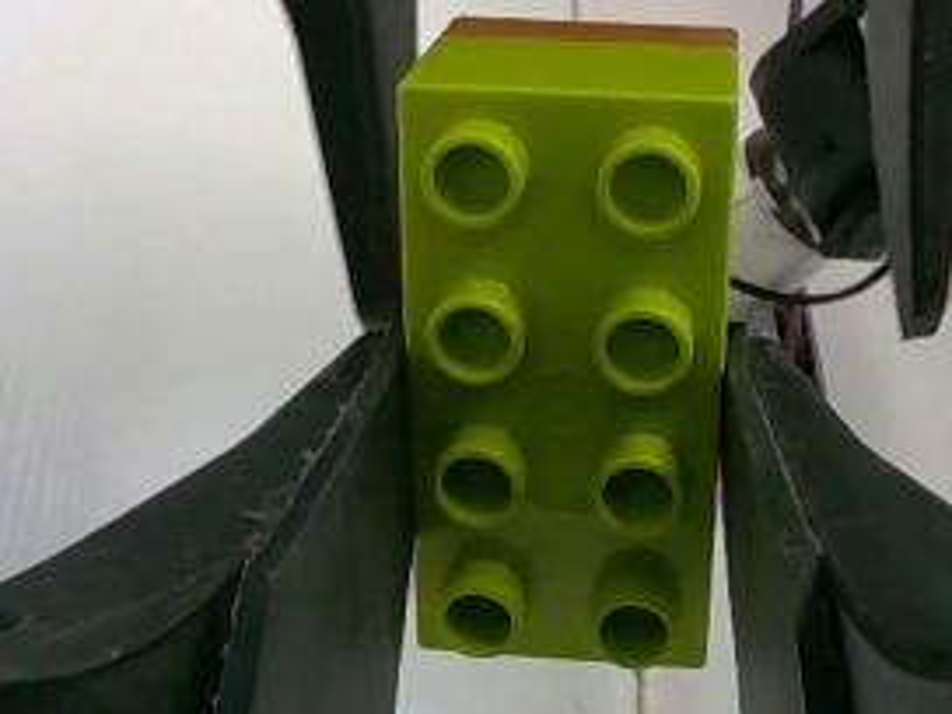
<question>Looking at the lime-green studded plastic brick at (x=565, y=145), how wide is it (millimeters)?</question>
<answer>31 millimeters</answer>
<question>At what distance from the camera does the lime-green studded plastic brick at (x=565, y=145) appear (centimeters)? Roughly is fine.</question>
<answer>13 centimeters</answer>
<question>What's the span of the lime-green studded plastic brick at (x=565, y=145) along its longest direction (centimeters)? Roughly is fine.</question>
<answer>7 centimeters</answer>
